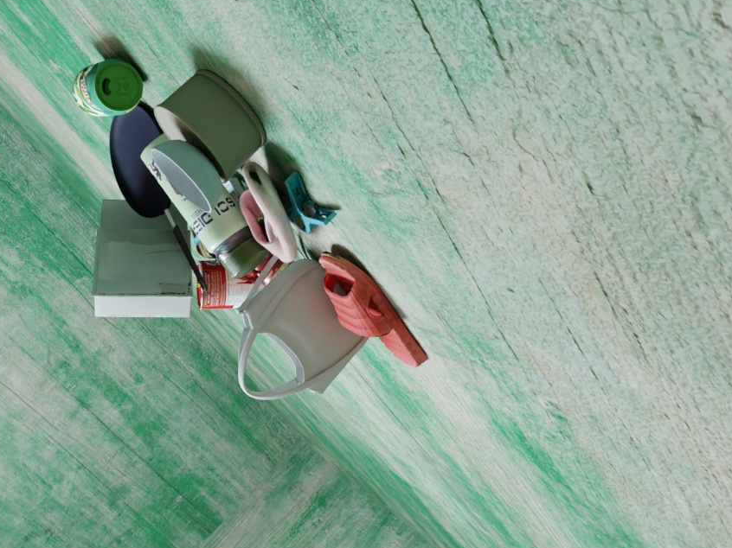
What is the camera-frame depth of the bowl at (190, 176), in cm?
97.6
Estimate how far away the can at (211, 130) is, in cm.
99.3
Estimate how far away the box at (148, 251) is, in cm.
143.3
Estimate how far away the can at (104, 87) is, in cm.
123.1
